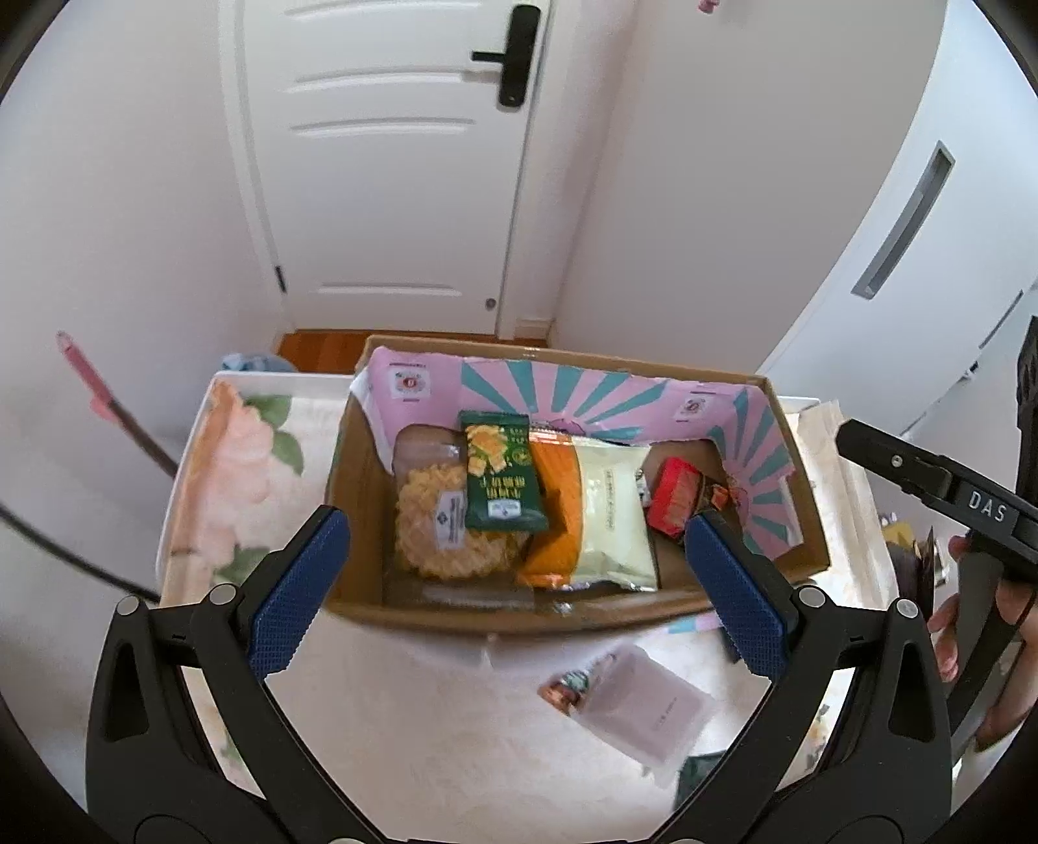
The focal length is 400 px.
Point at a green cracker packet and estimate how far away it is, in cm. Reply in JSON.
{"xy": [501, 481], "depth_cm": 26.0}
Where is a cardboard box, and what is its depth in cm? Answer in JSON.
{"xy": [519, 617], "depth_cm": 16.8}
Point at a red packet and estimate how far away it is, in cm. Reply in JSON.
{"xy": [675, 499], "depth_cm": 30.4}
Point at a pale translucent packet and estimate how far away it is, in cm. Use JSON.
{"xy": [649, 707], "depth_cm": 19.3}
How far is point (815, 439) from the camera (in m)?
0.37
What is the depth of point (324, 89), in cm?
66.2
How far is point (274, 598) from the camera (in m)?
0.06
